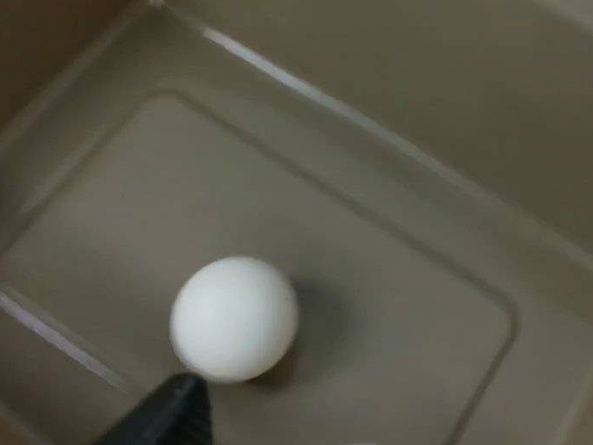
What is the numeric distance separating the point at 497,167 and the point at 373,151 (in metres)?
0.051

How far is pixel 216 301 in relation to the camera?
0.836 feet

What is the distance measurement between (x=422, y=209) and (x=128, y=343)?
0.395 feet

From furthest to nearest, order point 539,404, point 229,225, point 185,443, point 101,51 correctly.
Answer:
point 101,51 → point 229,225 → point 539,404 → point 185,443

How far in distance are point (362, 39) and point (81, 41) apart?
11.8 centimetres

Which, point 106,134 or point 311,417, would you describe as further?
point 106,134

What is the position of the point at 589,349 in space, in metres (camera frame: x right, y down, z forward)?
(0.108, 0.047, 0.280)

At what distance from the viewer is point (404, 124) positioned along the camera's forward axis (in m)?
0.317

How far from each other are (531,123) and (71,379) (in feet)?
0.607

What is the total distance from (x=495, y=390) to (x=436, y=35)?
128mm

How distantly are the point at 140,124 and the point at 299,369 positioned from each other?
0.120m

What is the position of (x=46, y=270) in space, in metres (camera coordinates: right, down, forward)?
(-0.091, 0.018, 0.298)

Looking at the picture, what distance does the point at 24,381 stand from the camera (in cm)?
28.1

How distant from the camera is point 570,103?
255 mm

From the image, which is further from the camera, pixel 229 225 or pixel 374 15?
pixel 229 225

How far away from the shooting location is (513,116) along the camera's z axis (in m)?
0.277

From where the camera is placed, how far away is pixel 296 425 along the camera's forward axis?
0.272 metres

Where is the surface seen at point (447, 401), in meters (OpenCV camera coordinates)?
(0.054, 0.064, 0.274)

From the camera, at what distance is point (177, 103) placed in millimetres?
328

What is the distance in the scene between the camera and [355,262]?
0.297m

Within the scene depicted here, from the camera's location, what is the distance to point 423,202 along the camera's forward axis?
1.006 ft

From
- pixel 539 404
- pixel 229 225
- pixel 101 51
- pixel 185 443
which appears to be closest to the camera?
pixel 185 443

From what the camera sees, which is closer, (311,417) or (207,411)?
(207,411)
